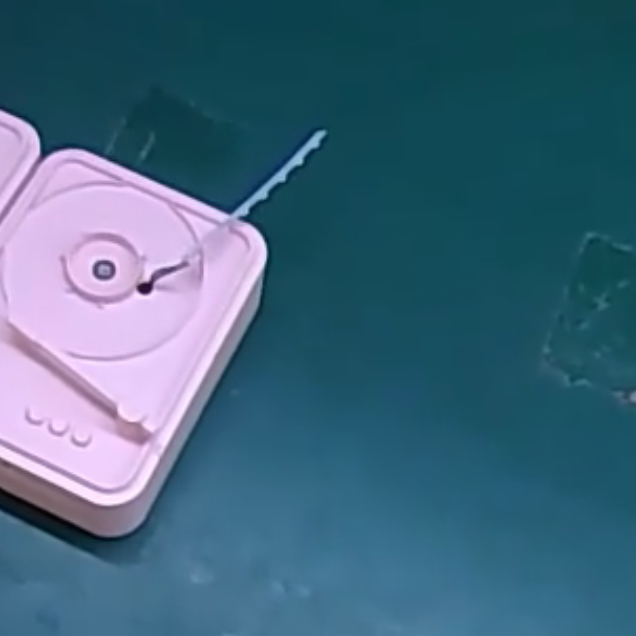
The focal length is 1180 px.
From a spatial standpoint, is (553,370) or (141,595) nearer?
(141,595)

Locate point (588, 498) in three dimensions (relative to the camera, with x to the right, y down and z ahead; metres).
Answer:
(0.106, 0.071, 0.470)

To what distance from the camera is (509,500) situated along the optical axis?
471 mm

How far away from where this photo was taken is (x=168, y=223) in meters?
0.442

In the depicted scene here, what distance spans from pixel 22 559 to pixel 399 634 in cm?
14.2

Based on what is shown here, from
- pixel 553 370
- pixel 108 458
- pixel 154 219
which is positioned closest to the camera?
pixel 108 458

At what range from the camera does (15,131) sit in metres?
0.455

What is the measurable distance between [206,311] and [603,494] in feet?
0.567

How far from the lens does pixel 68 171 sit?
1.476ft

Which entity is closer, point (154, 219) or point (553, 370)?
point (154, 219)

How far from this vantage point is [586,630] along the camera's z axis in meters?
0.447

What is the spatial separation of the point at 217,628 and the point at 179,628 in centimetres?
1.4

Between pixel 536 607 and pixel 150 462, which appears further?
pixel 536 607

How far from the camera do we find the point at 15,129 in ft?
1.498

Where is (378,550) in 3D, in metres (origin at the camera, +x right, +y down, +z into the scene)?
(0.023, 0.090, 0.455)

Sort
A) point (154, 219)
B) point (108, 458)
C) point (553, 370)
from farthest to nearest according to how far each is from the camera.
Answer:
point (553, 370) → point (154, 219) → point (108, 458)

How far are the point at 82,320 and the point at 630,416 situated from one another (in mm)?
222

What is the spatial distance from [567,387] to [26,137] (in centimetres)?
23.8

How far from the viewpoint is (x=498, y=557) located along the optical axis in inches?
18.17

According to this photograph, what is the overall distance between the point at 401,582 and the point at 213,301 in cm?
12.9

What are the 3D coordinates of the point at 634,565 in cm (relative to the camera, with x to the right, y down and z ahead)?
(12.1, 9.5, 45.8)

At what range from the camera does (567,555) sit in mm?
461

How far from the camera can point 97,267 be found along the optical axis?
1.424ft
